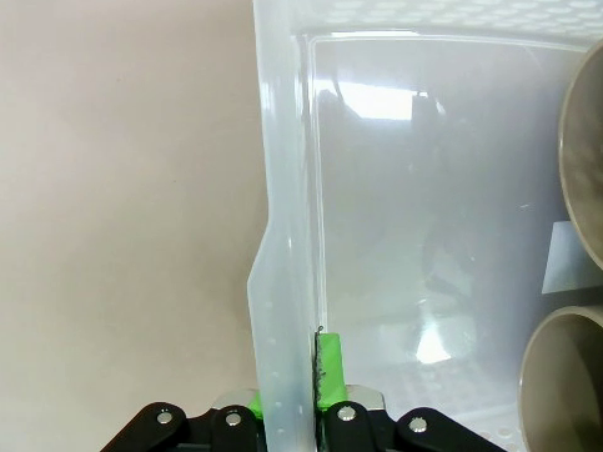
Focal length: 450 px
**Question:** How long would a straight line from the spot at pixel <543, 86> to the spot at pixel <129, 305> be? [mm] Format: JSON
**Answer:** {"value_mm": 229}

**Question:** Quick one: the spot at pixel <101, 341> or the spot at pixel <543, 86>, which is farther out from the camera? Format: JSON
**Answer:** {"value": "spot at pixel <101, 341>"}

**Question:** Along the viewing direction, how far away is the spot at pixel <41, 111>? [mm] Format: JSON
**Answer:** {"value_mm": 192}

**Question:** Estimate how far the spot at pixel <151, 391> lies from the spot at pixel <41, 111> in the physical scene. [mm] Format: JSON
**Answer:** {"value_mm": 165}

**Question:** Quick one: the spot at pixel <445, 15> nearer the lens than the spot at pixel <151, 391>? Format: JSON
**Answer:** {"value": true}

**Question:** What distance is the spot at pixel <129, 305> from the camera at? [mm] Format: JSON
**Answer:** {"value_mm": 224}

**Question:** At what distance from the camera does the spot at pixel <49, 241> appear? [mm] Format: JSON
**Answer:** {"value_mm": 214}

**Question:** From the spot at pixel <445, 15>, how far is the spot at pixel <49, 241>? [mm] Format: JSON
**Answer:** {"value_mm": 215}

